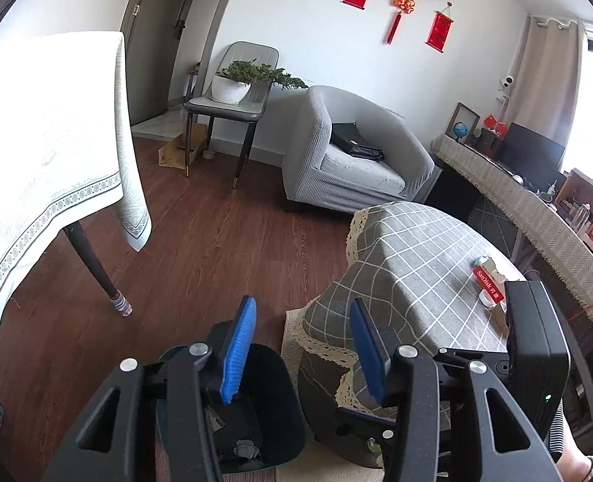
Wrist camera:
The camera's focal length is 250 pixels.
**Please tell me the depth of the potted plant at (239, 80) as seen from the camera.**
Approx. 1049 mm

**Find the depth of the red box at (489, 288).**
Approx. 292 mm

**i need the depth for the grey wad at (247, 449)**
Approx. 411 mm

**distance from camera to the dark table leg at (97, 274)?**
Approx. 460 mm

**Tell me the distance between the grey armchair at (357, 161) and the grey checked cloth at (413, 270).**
Approx. 962 mm

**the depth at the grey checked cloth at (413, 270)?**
Approx. 289 mm

